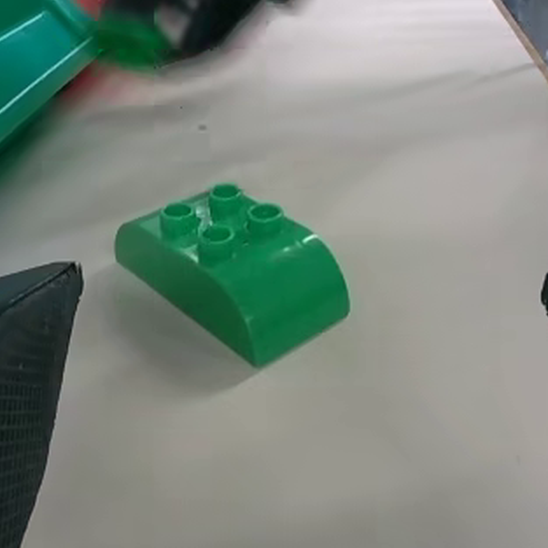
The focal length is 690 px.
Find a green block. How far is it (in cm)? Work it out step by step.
Position in the image: (249, 272)
Edges: (196, 319), (281, 208)
Span in the image = sqrt((281 - 196)**2 + (319 - 208)**2) = 140 px
True span ~ 3.6 cm
Depth = focal length * true span / span in the image = 690 * 3.6 / 140 = 17.7 cm
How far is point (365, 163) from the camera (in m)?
0.255
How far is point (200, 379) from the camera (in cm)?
16.3
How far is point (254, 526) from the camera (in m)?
0.127
